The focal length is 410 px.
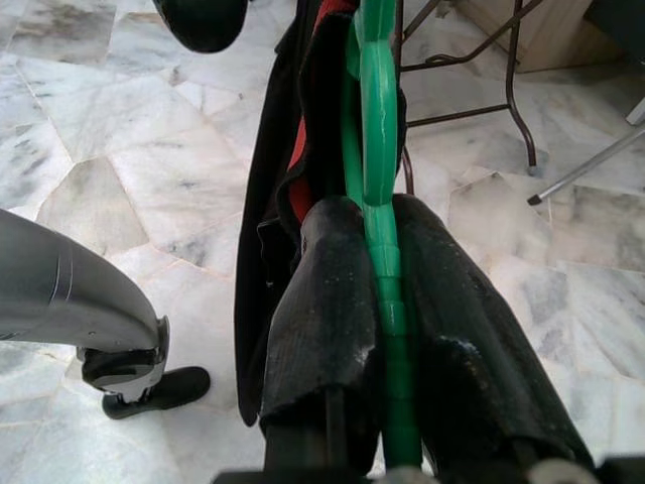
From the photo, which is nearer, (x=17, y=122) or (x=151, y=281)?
(x=151, y=281)

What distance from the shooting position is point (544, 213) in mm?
1147

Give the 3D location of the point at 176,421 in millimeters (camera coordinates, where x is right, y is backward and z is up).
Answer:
(-267, -744, -336)

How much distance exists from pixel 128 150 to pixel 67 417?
683mm

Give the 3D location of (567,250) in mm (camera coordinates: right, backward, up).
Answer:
(659, -1080, -30)

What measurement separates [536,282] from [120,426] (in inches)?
38.17

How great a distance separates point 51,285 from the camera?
32.0cm

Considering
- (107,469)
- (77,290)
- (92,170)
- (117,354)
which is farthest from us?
(92,170)

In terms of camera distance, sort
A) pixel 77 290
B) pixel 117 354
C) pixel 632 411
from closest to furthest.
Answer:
pixel 77 290 < pixel 117 354 < pixel 632 411

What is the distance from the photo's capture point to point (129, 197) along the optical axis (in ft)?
3.352

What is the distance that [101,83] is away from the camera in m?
1.243

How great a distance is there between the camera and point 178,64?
134.3 cm

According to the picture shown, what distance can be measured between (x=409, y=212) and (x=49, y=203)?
3.727ft

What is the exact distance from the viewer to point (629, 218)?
1.176m

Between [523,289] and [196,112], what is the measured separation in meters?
1.039

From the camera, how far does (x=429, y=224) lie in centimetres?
7.4

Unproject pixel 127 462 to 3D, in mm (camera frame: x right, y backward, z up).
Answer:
(-337, -700, -386)

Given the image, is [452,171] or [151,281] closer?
[151,281]

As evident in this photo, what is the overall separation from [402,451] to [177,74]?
1.456 meters

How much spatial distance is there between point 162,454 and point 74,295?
50.5 cm

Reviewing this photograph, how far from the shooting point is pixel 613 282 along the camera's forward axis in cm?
103.5

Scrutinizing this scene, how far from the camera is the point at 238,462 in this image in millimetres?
719

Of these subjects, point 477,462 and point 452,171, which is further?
point 452,171
